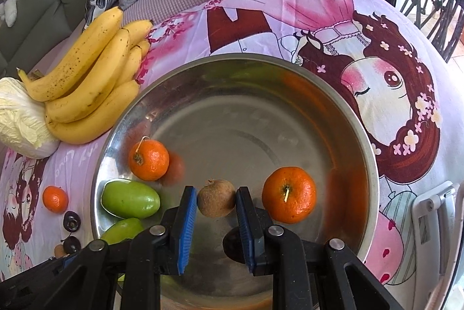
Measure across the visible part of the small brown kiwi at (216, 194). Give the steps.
True size ≈ 2.3 cm
Opposite edges: (216, 179), (216, 217)
Size in pixels = 217 - 179 = 38 px
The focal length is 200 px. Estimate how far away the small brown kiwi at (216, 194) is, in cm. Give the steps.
Depth = focal length · true size / size in pixels = 200 · 2.3 / 38 = 12.1 cm
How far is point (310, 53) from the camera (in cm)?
17.4
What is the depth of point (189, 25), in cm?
27.1
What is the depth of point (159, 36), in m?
0.292
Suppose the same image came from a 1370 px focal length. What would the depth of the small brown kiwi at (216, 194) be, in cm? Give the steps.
Depth = focal length · true size / size in pixels = 1370 · 2.3 / 38 = 82.9 cm
